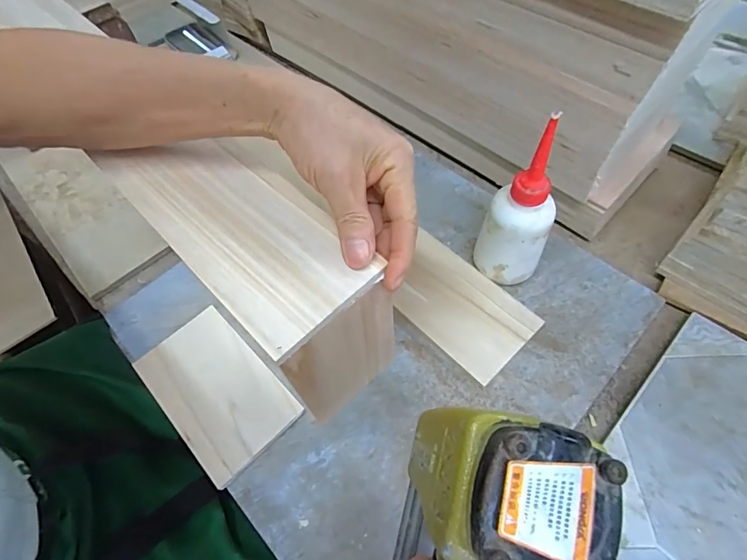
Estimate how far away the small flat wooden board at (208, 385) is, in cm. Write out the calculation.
Edge pixels: (172, 334), (261, 450)
Actual span ≈ 13.4 cm
Apparent span = √((261 - 172)² + (450 - 334)²) = 146 px
Focal length ≈ 410 px
Distance from the camera = focal length · actual span / apparent span = 410 · 13.4 / 146 = 37.6 cm
